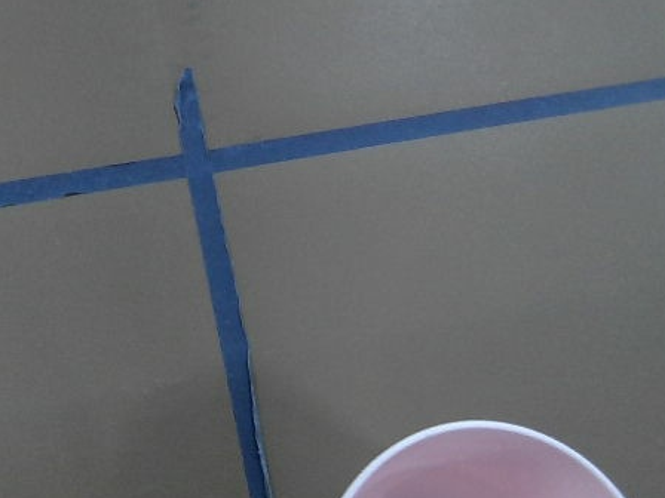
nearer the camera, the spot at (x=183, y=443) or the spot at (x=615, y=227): the spot at (x=183, y=443)
